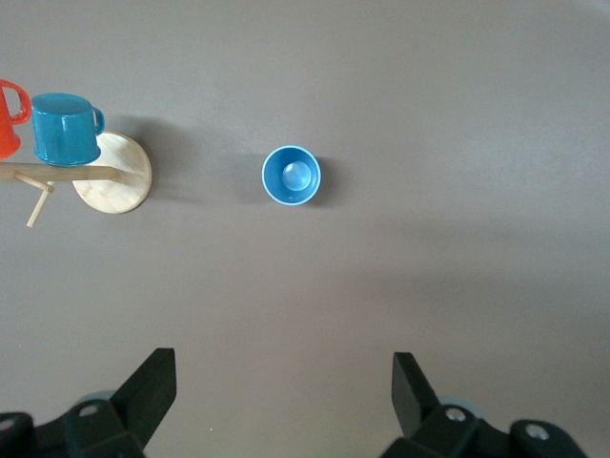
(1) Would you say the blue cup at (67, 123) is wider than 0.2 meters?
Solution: No
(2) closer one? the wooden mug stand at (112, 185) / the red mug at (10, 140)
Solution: red mug
